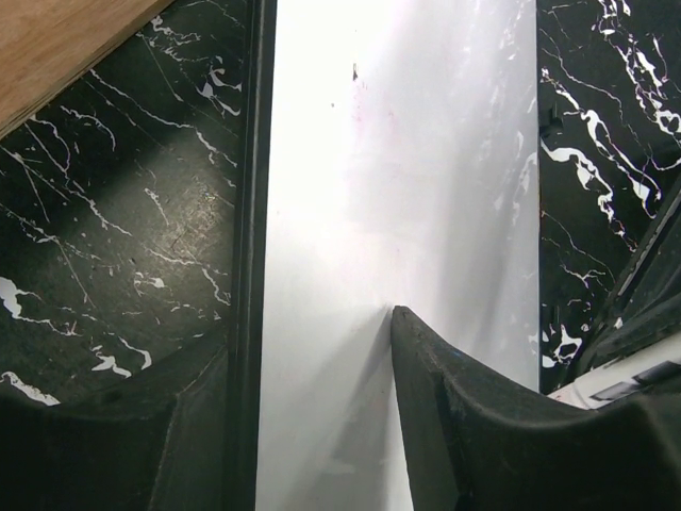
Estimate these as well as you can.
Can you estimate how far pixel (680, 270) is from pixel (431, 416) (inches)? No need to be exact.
roughly 4 inches
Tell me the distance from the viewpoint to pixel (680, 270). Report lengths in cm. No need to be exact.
roughly 14 centimeters
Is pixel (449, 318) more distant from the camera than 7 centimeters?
yep
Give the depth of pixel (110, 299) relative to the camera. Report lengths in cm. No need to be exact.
roughly 28 centimeters
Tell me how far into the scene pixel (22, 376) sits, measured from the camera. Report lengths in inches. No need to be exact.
roughly 10 inches
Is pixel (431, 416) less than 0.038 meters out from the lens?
nope
